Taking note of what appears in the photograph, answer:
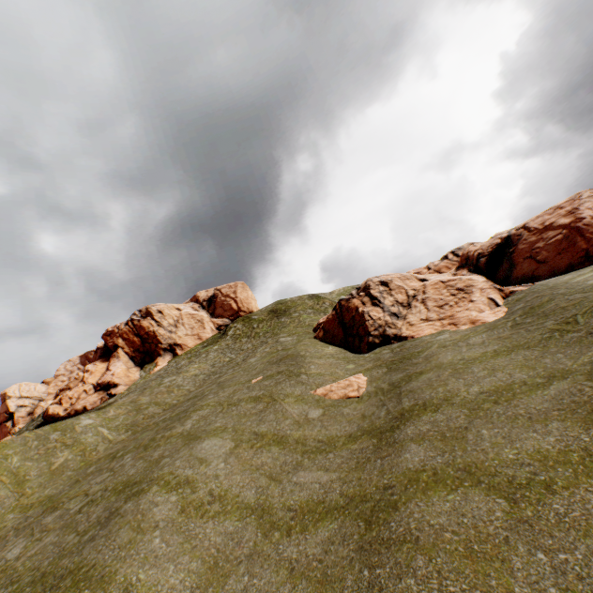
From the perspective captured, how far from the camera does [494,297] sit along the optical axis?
18760 mm

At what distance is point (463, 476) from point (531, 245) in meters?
20.6

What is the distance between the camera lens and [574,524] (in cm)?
487

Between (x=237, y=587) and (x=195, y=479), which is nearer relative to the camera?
(x=237, y=587)

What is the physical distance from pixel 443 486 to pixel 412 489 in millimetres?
686

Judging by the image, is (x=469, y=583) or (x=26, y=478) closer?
(x=469, y=583)

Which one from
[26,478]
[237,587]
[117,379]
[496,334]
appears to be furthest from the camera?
[117,379]

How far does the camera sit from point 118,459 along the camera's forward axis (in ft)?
53.3

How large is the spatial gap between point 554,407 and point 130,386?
44.6 metres

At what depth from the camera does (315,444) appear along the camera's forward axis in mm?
11690

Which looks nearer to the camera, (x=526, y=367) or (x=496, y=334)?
(x=526, y=367)

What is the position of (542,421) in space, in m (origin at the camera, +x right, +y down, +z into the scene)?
(6.04, 3.09, 7.36)

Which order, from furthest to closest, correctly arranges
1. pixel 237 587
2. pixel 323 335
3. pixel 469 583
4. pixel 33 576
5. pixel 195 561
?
pixel 323 335 > pixel 33 576 > pixel 195 561 > pixel 237 587 > pixel 469 583

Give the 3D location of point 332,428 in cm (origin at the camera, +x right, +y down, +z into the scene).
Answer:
(149, 549, 1243)

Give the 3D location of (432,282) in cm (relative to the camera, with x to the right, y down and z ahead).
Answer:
(1090, -104, 2420)

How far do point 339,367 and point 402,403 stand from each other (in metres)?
8.56

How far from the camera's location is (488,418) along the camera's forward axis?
8.21 m

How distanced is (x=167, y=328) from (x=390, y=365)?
42800mm

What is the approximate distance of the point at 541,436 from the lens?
690 cm

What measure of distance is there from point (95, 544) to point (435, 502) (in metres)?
10.0

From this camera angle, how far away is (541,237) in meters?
20.6

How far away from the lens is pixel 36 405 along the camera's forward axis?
161 ft

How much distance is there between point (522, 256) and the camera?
21.3m
